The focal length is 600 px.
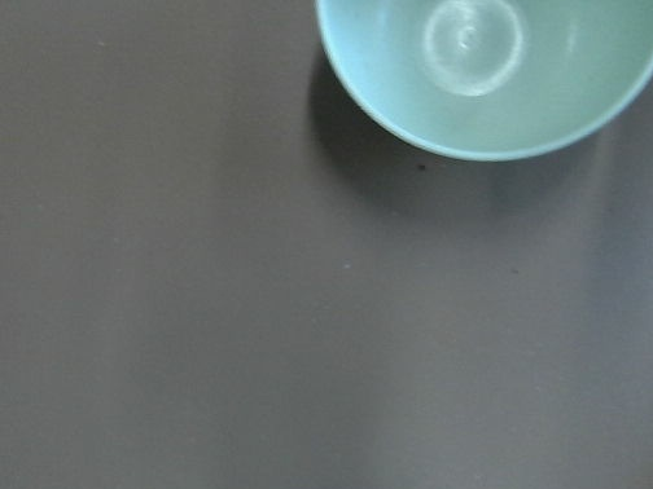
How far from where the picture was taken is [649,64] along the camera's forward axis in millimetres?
219

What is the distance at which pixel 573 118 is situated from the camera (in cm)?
23.4

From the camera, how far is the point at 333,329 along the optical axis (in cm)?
28.4

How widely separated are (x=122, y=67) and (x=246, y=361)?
15.6 centimetres

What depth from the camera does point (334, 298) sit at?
0.28m

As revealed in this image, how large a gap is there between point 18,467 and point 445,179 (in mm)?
251

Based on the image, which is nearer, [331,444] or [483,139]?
[483,139]

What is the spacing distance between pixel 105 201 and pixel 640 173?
254 millimetres

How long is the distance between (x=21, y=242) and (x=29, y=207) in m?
0.02

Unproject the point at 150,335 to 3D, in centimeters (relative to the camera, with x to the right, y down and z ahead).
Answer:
(-8.5, 4.4, 29.1)

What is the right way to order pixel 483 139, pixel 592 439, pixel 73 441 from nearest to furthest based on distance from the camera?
1. pixel 483 139
2. pixel 592 439
3. pixel 73 441

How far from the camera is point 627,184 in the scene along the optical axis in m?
0.27

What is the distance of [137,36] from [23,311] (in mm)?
147

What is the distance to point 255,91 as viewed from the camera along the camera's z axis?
290 millimetres

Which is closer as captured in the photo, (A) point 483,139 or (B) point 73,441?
(A) point 483,139

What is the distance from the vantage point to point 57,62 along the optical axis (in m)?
0.30

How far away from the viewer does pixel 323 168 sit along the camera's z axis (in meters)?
0.29

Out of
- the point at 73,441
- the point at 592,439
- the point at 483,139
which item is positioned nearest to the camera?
the point at 483,139

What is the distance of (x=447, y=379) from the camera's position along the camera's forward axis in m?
0.28

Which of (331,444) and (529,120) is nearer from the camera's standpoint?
(529,120)

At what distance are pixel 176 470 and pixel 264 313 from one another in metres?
0.09

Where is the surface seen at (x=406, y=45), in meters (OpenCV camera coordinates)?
(0.036, -0.091, 0.274)

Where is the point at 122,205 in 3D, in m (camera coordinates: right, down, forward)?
(-0.100, -0.019, 0.294)
